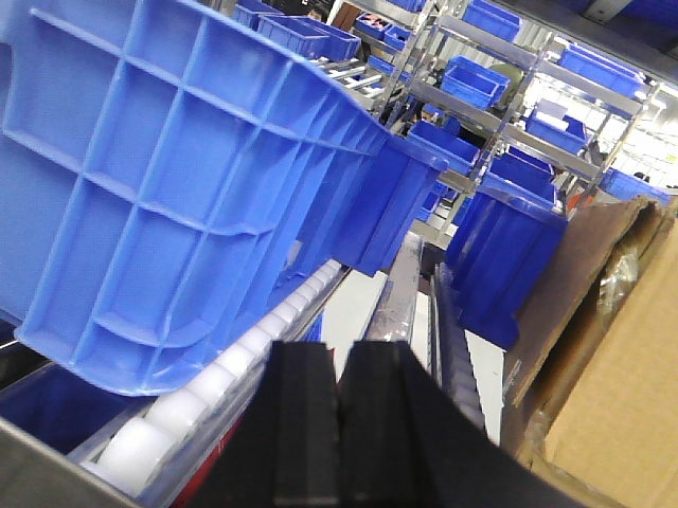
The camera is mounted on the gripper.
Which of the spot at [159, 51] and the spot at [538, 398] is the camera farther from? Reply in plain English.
Of the spot at [159, 51] and the spot at [538, 398], the one farther from the camera is the spot at [538, 398].

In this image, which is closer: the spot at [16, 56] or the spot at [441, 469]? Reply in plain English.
Of the two, the spot at [16, 56] and the spot at [441, 469], the one nearest the camera is the spot at [441, 469].

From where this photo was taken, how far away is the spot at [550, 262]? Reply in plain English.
The spot at [550, 262] sits 0.548 meters from the camera.

